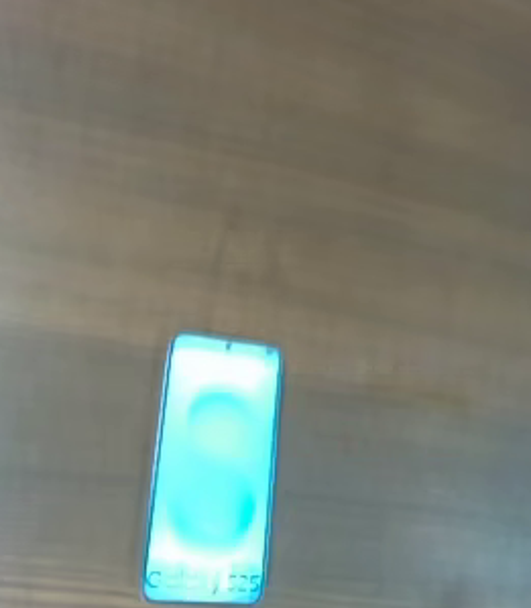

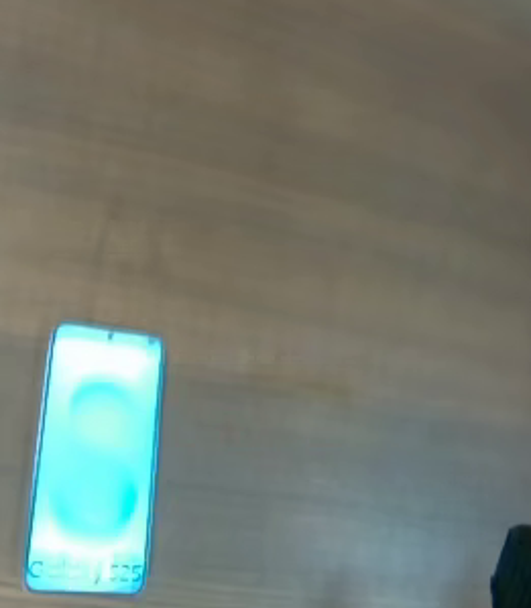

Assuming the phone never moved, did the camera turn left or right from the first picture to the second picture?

Right

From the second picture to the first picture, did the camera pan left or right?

Left

